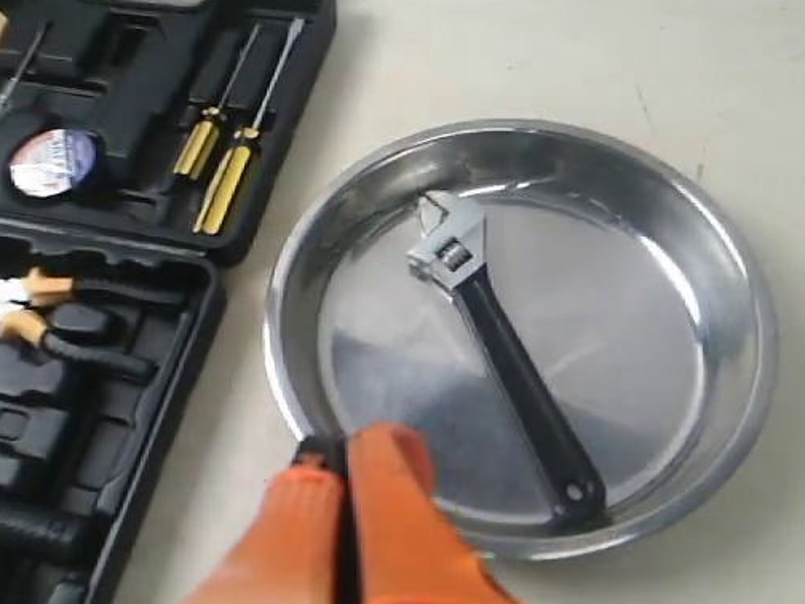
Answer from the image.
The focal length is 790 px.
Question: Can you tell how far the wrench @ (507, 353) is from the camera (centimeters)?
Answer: Close to 39.6 cm.

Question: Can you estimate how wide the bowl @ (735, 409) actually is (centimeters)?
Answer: 23.6 cm

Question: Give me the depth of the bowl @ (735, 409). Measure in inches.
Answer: About 13.8 in from the camera.

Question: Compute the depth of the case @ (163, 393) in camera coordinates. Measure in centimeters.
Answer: Its depth is about 39.4 cm.

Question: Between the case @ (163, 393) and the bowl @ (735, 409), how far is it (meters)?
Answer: approx 0.267 m

